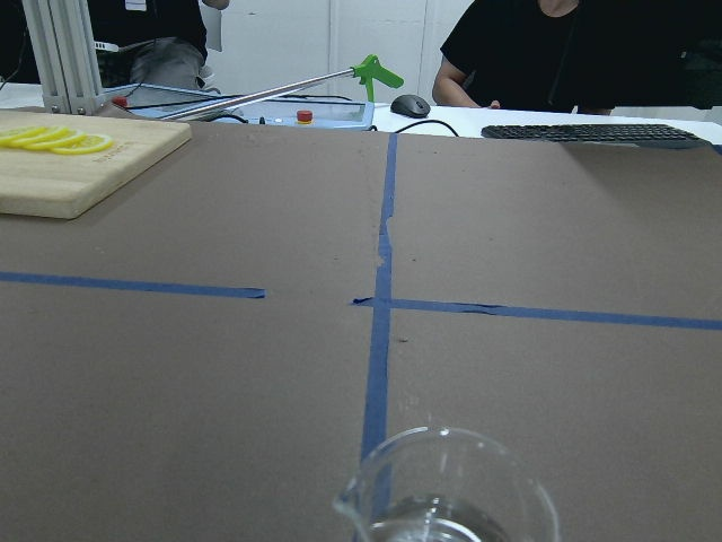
1. how far is pixel [155, 51] from pixel [449, 428] in real life
Give it in cm. Leave out the unit.
156.7
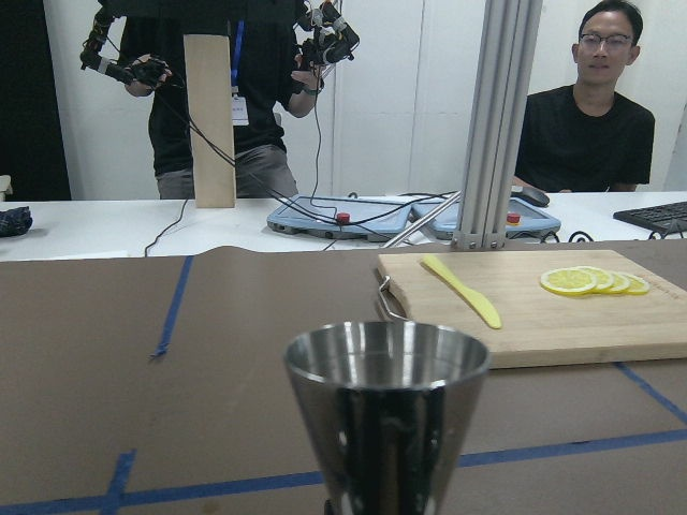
2. how far is pixel [335, 457] from pixel [208, 77] in real life
Give it in cm. Leave out the unit.
113.3
